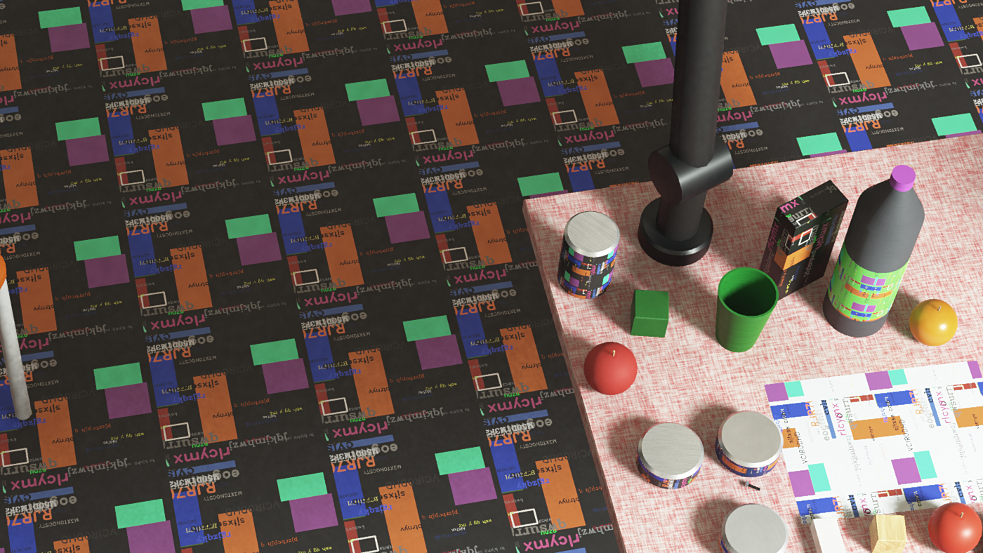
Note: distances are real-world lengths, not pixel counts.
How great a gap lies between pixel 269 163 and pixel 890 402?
1657 mm

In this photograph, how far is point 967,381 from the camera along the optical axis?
3.088m

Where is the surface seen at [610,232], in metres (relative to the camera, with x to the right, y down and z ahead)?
(0.157, -0.058, 3.050)

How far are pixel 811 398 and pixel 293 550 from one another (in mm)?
1184

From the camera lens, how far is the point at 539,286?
13.940ft

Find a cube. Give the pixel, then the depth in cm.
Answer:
[649,313], 305.9 cm

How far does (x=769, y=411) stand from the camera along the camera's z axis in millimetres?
3040

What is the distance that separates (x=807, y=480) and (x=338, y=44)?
1853 millimetres

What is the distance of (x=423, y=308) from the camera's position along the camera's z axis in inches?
165.55

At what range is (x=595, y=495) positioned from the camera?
4.012 metres

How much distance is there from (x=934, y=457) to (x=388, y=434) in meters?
1.285

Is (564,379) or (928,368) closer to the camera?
(928,368)

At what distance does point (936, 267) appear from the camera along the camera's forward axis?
125.56 inches

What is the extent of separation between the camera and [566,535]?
13.006ft

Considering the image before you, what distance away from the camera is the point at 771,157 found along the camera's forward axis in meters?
4.454

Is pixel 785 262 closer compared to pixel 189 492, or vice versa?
pixel 785 262

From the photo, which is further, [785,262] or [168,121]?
[168,121]

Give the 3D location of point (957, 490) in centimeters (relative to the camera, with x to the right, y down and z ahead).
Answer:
(60.4, 27.7, 299.3)

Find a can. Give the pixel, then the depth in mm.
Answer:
[748, 443], 2970 mm
